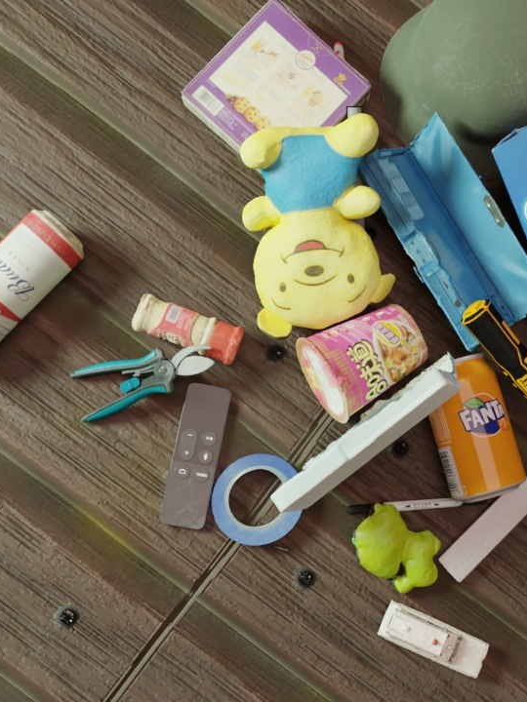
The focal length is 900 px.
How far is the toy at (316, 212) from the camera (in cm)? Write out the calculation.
Edges: (304, 126), (325, 329)
True size: about 20.7 cm
Size in the image = sqrt((325 - 304)^2 + (329 - 126)^2) = 204 px
Depth = focal length * true size / size in the image = 900 * 20.7 / 204 = 91.3 cm
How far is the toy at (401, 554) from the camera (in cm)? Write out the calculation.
Edges: (359, 524), (437, 578)
True size: about 9.8 cm
Size in the image = sqrt((437 - 359)^2 + (578 - 524)^2) = 95 px
Depth = focal length * true size / size in the image = 900 * 9.8 / 95 = 92.8 cm
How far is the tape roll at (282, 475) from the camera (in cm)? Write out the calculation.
Edges: (256, 453), (256, 546)
True size: about 9.4 cm
Size in the image = 546 - 453 = 93 px
Depth = focal length * true size / size in the image = 900 * 9.4 / 93 = 91.0 cm
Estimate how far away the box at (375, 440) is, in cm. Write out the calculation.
Edges: (276, 507), (455, 368)
True size: about 21.5 cm
Size in the image = sqrt((455 - 276)^2 + (507 - 368)^2) = 227 px
Depth = focal length * true size / size in the image = 900 * 21.5 / 227 = 85.2 cm
